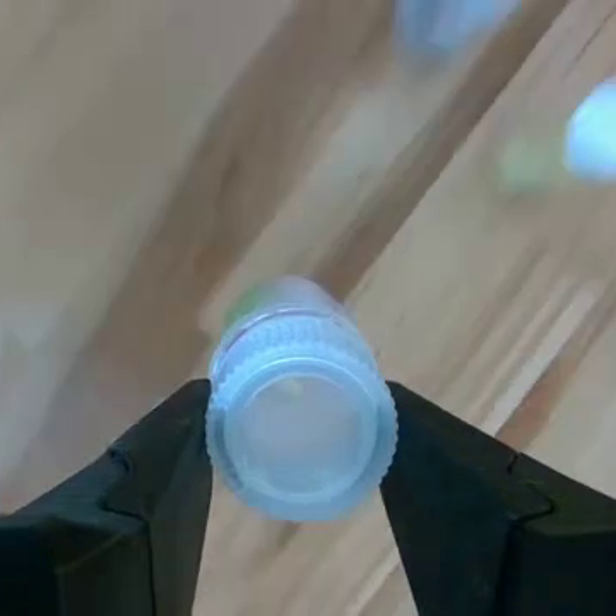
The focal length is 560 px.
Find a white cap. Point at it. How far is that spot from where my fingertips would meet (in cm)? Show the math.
Where the fingertips would meet: at (303, 409), depth ≈ 11.0 cm
White cap: at (298, 425), depth ≈ 9.2 cm
Forward = object depth − fingertip depth = 9.2 − 11.0 = -1.8 cm
Right of the fingertips ≈ -0.2 cm
Down from the fingertips ≈ 0.0 cm
Total distance = √(forward² + right² + down²) = √((-1.8)² + (-0.2)² + 0.0²) = 1.8 cm
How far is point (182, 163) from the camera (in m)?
0.219
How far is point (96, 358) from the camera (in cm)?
22.2
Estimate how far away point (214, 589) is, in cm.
23.4
